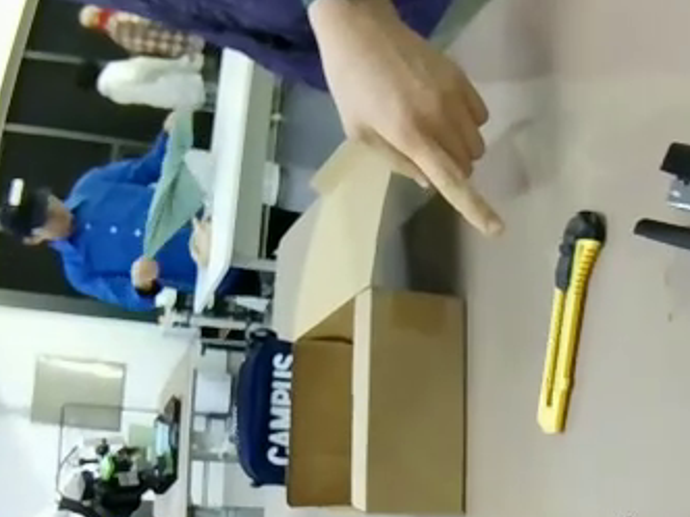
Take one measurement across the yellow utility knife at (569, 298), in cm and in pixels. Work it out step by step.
Real size ≈ 14.7 cm
Endpoints: (542, 429), (589, 210)
Size in pixels = √((589 − 542)² + (429 − 210)²) = 224 px
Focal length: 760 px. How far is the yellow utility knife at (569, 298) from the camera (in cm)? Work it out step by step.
Depth = focal length × real size / size in pixels = 760 × 14.7 / 224 = 49.9 cm
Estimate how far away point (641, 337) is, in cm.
42.4
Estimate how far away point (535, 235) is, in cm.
54.1
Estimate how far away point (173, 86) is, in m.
5.750
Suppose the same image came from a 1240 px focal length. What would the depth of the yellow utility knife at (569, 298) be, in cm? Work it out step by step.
Depth = focal length × real size / size in pixels = 1240 × 14.7 / 224 = 81.4 cm
